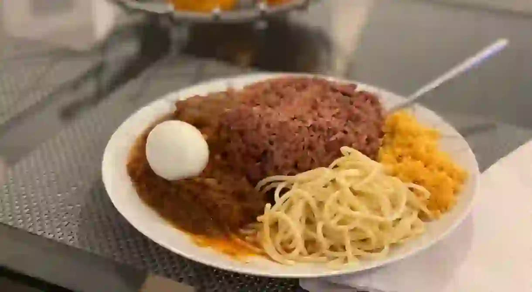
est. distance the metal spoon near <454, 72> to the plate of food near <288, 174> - 20.0 cm
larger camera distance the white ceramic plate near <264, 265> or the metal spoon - the metal spoon
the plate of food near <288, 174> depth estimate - 60.4 cm
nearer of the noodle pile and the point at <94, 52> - the noodle pile
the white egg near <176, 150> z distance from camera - 57.4 cm
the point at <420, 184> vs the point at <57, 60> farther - the point at <57, 60>
